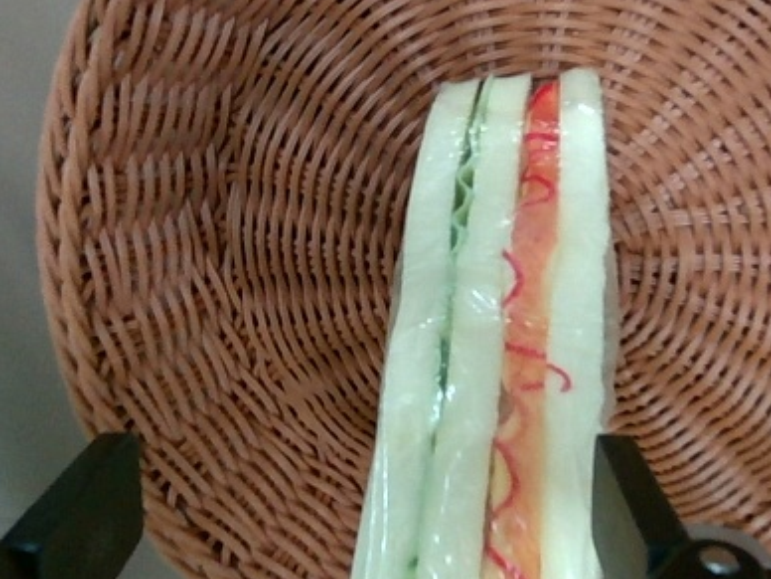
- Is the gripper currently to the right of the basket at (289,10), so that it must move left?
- Yes
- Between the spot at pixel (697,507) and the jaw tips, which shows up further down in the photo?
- The spot at pixel (697,507)
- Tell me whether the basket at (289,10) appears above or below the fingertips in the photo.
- Above
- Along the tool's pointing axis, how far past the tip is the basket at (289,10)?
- 3.8in
